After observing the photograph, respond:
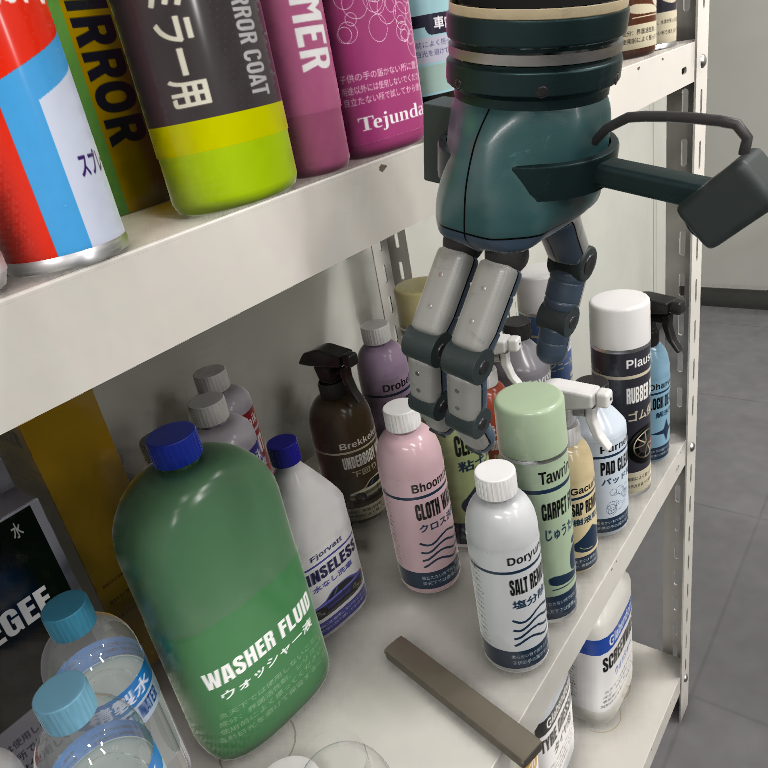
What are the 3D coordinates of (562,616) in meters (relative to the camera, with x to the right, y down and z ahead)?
(0.164, 0.213, 0.627)

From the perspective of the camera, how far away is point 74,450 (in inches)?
22.62

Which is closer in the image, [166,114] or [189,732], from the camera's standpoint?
[166,114]

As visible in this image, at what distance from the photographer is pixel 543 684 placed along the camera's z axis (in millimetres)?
577

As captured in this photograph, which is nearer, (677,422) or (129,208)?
(129,208)

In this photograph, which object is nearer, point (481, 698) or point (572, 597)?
point (481, 698)

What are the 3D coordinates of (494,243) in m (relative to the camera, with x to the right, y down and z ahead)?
(0.039, -0.049, 0.239)

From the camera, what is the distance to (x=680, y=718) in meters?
1.068

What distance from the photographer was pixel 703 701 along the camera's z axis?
1.097 meters

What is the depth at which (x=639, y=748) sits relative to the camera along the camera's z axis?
0.943 metres

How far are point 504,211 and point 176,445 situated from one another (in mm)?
322

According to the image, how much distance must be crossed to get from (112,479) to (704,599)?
3.685ft

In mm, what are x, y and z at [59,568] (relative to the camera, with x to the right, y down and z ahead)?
(-265, 150, 558)

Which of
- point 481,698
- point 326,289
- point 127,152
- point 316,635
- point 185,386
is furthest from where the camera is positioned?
point 326,289

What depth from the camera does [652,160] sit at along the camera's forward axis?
205.7 cm

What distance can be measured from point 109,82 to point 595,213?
5.449 feet

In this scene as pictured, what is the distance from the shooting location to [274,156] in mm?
264

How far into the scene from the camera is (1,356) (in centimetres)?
19.5

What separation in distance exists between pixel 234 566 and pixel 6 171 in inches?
14.45

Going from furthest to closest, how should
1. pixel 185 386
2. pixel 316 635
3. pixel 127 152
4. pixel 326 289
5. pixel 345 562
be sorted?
pixel 326 289 > pixel 185 386 > pixel 345 562 > pixel 316 635 > pixel 127 152

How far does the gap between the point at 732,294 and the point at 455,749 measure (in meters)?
2.264

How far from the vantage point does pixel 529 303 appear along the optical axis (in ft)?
2.744

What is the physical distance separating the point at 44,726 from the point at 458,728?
312mm
